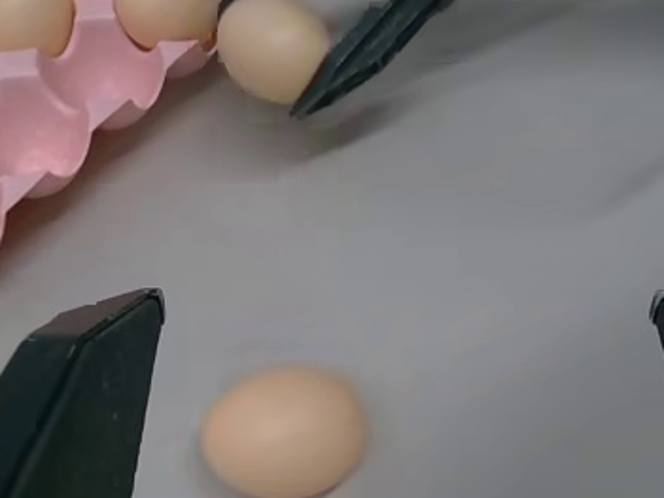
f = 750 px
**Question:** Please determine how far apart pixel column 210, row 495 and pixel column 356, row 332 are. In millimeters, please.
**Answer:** Roughly 76 millimeters

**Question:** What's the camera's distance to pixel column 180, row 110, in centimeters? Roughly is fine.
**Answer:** Roughly 33 centimeters

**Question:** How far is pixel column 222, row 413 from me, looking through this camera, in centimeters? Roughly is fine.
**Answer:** Roughly 21 centimeters

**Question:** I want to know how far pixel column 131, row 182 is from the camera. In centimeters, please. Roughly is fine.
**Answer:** Roughly 30 centimeters

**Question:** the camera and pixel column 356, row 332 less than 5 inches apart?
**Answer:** Nope

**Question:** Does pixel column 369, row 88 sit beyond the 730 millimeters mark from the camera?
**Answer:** Nope

